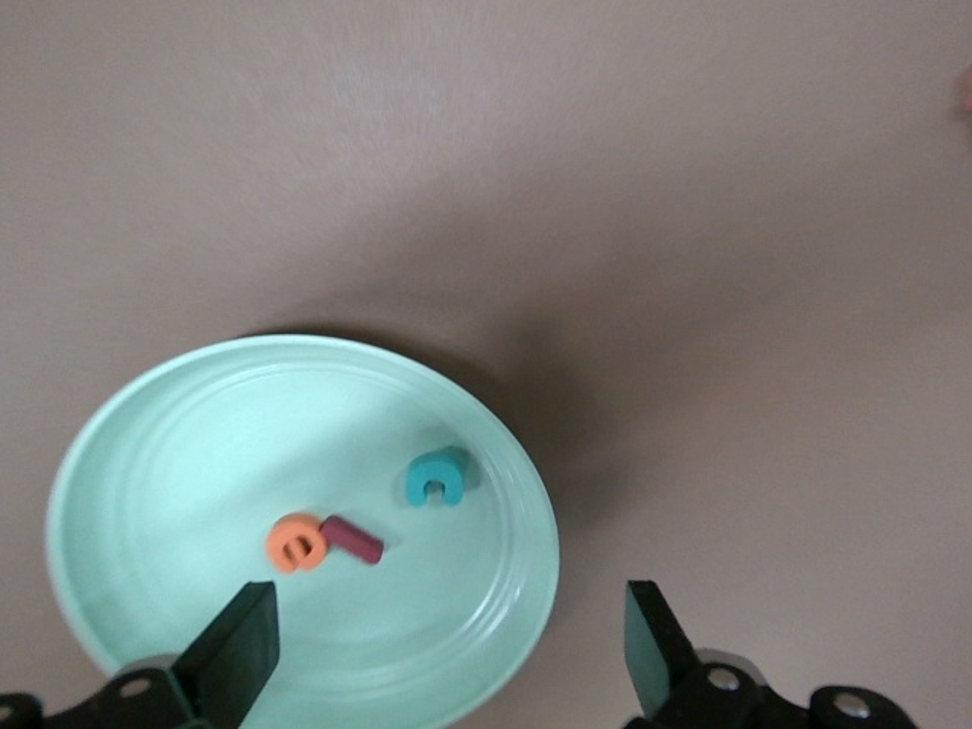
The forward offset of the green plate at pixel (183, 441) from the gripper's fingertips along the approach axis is 71 mm.
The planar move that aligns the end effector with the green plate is 112 mm left and 28 mm up.
